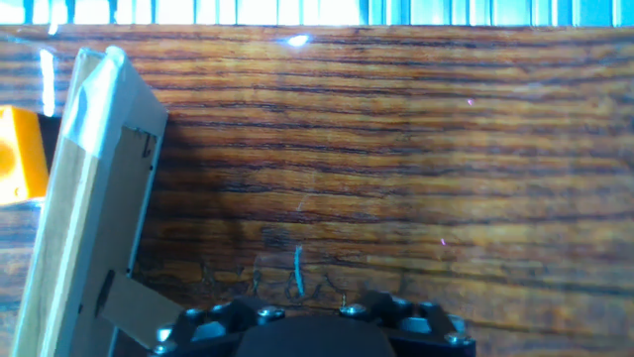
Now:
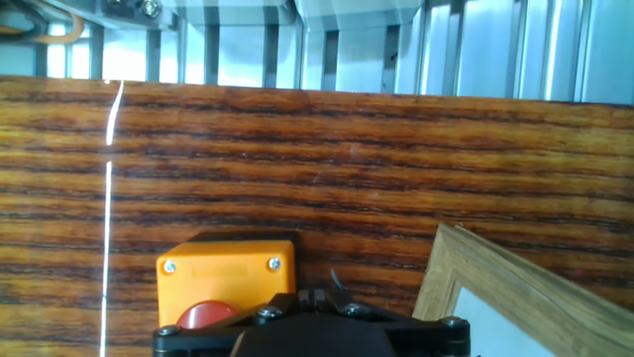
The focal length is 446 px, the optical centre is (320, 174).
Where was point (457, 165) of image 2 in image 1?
[164, 70]
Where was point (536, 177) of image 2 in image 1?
[218, 76]
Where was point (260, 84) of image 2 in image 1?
[24, 20]
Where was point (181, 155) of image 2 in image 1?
out of view
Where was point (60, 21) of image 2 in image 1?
out of view
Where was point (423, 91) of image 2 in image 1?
[138, 20]
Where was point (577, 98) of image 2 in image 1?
[241, 22]
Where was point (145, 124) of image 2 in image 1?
out of view
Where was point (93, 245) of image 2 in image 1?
out of view
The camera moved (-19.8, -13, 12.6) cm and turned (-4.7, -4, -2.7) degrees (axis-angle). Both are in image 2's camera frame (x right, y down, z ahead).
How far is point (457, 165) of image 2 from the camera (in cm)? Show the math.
Match in image 1: (164, 70)
Lens distortion: small
Without the rotation = (164, 70) rotated by (4.7, 4, 2.7) degrees = (201, 27)
Disparity in x = 201 - 457 = -256 px
Pixels from centre = 201 - 320 = -119 px
Depth = (focal length · move right - pixels from centre · move ahead) / disparity = (446 · (-19.8) - (-119) · 12.6) / (-256) = (-8830.8 - (-1499.4)) / (-256) = -7331.4 / (-256) = 28.6 cm
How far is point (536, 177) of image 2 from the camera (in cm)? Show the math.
Match in image 1: (218, 76)
Lens distortion: small
Without the rotation = (218, 76) rotated by (4.7, 4, 2.7) degrees = (254, 34)
Disparity in x = 254 - 536 = -282 px
Pixels from centre = 254 - 320 = -66 px
Depth = (focal length · move right - pixels from centre · move ahead) / disparity = (446 · (-19.8) - (-66) · 12.6) / (-282) = (-8830.8 - (-831.6)) / (-282) = -7999.2 / (-282) = 28.4 cm
